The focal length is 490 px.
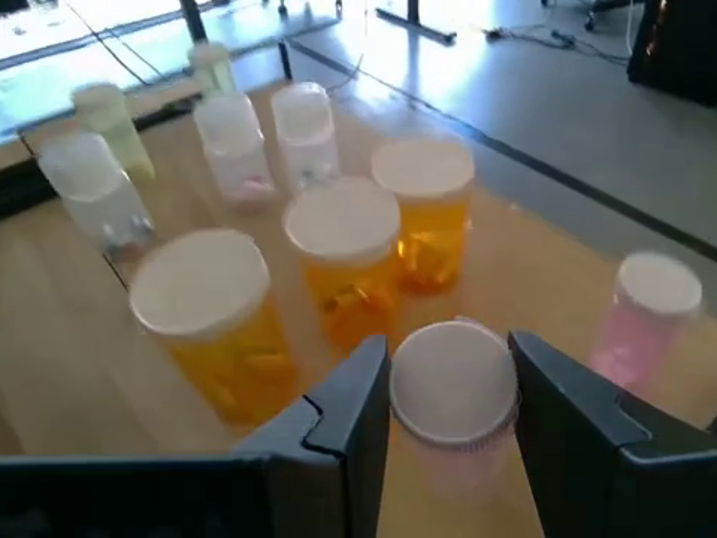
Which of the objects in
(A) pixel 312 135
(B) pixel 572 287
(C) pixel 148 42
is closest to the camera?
(B) pixel 572 287

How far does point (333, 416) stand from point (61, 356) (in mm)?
440

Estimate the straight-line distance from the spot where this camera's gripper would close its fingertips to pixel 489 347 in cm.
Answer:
1.3

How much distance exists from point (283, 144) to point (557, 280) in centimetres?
17.5

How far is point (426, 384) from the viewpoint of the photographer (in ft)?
0.306

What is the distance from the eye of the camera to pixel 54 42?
127.64 inches

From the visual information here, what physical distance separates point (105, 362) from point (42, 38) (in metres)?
3.675

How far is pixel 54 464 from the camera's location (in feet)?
0.120

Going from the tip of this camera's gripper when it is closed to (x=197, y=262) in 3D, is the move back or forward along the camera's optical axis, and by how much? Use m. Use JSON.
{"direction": "forward", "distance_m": 0.068}

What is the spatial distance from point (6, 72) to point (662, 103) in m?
3.649

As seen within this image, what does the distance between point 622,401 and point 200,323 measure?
0.125 metres

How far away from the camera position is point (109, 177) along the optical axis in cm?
25.9

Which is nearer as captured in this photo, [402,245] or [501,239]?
[402,245]

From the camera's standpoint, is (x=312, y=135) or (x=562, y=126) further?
(x=562, y=126)

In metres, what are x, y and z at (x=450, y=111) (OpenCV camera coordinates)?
(0.461, -0.784, 2.370)

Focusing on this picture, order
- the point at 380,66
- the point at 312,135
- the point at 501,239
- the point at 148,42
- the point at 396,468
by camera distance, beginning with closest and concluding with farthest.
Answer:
the point at 396,468, the point at 501,239, the point at 312,135, the point at 380,66, the point at 148,42

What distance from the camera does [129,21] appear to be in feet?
11.056

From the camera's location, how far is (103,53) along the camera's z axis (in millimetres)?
3133

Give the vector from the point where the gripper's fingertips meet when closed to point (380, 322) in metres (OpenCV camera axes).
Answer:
(-0.011, 0.005, 0.111)

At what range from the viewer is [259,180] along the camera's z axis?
11.91 inches

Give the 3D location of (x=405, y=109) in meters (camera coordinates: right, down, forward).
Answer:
(0.242, -0.801, 2.422)

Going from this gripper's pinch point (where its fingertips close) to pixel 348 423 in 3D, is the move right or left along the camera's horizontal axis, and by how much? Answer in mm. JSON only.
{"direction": "left", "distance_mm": 23}

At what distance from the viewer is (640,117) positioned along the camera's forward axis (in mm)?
2170

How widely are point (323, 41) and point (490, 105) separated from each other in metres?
1.306

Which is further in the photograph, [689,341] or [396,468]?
[689,341]

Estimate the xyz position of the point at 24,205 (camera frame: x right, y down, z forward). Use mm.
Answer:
(-376, -72, 584)

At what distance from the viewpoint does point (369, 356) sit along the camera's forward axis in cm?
9.2
